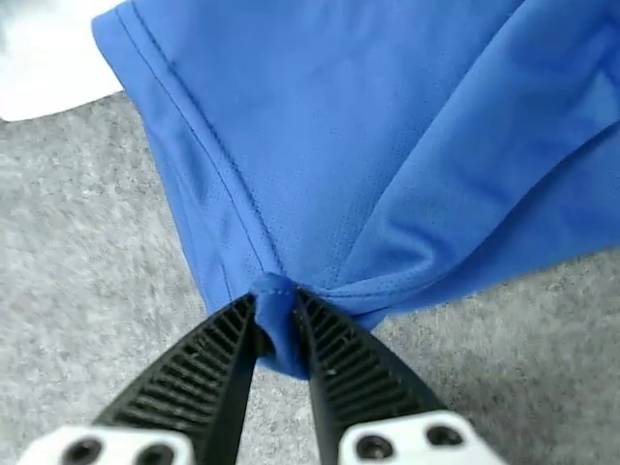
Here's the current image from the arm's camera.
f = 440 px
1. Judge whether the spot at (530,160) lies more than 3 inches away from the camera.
Yes.
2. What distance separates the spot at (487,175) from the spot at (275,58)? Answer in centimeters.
~8.3 centimeters
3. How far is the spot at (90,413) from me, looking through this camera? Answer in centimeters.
Approximately 19.9 centimeters.
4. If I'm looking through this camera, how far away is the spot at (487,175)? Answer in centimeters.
Depth: 14.6 centimeters.
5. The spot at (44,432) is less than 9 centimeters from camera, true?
No.
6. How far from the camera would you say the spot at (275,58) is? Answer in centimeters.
Around 15.6 centimeters.
